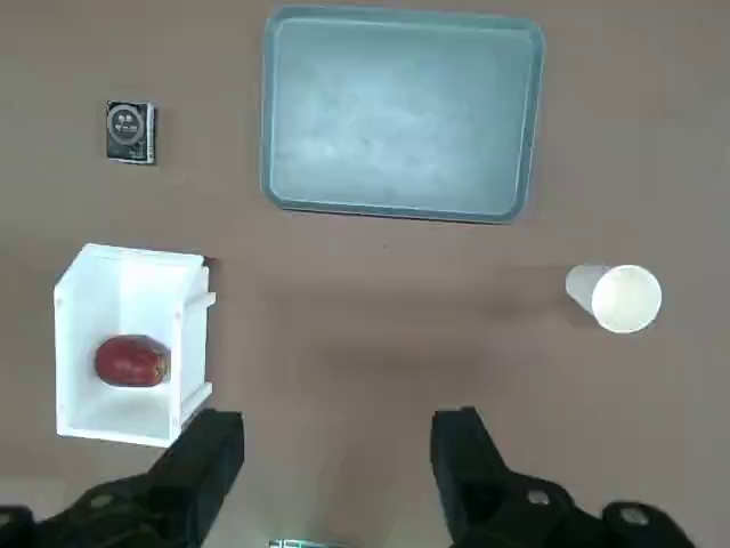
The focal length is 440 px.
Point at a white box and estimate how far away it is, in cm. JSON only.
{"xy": [115, 290], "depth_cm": 61.4}
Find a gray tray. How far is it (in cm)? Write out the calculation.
Location: (402, 113)
Opposite edges: (264, 104), (535, 122)
Span in the image = sqrt((535 - 264)**2 + (122 - 104)**2) = 272 px
Actual span ~ 35.1 cm
Depth = focal length * actual span / span in the image = 440 * 35.1 / 272 = 56.8 cm
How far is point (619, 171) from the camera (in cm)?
57.3
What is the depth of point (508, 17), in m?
0.55
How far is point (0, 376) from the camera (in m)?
0.65
